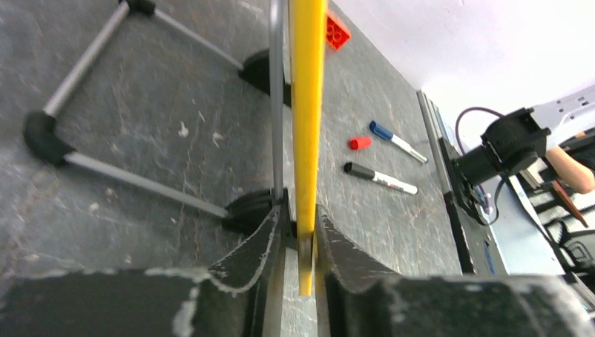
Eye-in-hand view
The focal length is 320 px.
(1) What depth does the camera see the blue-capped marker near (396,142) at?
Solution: 45.2 centimeters
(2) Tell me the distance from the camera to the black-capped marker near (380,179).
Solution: 34.9 centimeters
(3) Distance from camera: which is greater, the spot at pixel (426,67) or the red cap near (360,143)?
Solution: The spot at pixel (426,67)
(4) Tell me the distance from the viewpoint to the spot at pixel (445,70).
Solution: 78.4 centimeters
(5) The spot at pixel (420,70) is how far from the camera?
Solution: 79.3 centimeters
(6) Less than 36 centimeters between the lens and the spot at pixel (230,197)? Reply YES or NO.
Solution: YES
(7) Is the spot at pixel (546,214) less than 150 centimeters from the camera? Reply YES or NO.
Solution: NO
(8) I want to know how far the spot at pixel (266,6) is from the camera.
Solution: 41.4 centimeters
